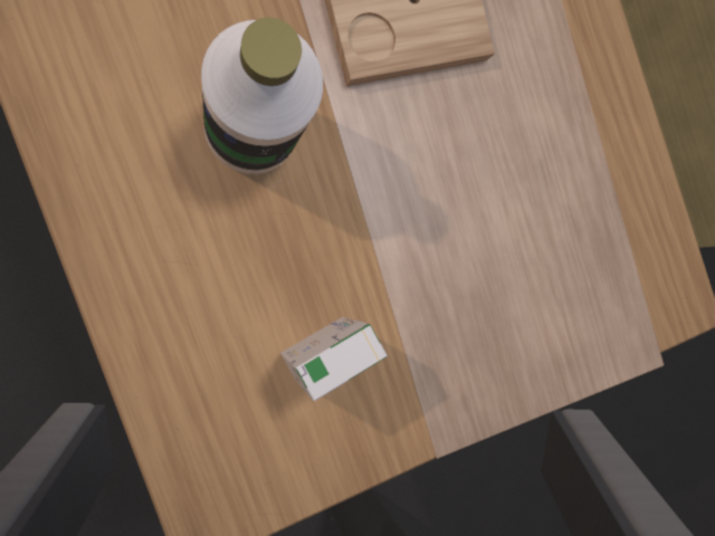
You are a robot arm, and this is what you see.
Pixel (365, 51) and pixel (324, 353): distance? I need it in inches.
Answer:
9.3
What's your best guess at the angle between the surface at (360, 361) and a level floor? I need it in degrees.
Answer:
0
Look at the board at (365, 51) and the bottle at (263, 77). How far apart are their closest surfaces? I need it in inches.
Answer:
1.8
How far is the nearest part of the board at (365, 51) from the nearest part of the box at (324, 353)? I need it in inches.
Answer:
7.0
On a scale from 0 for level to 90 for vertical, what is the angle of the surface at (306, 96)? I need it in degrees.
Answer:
55
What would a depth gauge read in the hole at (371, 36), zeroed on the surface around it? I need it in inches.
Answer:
0.2
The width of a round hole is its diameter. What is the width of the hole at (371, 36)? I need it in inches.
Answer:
1.5
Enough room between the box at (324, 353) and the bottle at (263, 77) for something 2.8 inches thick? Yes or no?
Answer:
yes
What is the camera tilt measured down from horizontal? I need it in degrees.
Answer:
76
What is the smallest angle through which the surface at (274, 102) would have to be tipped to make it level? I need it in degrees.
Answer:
55
